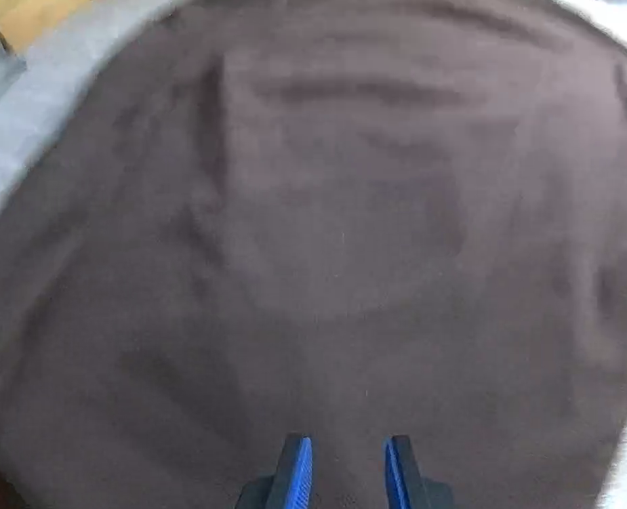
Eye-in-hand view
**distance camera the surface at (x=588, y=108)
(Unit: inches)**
approx. 13.8 inches

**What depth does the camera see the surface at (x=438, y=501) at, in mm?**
approx. 79 millimetres

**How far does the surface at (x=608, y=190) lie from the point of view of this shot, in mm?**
approx. 300 millimetres

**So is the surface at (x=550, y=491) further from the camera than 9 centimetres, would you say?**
yes

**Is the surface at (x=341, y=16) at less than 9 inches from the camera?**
no

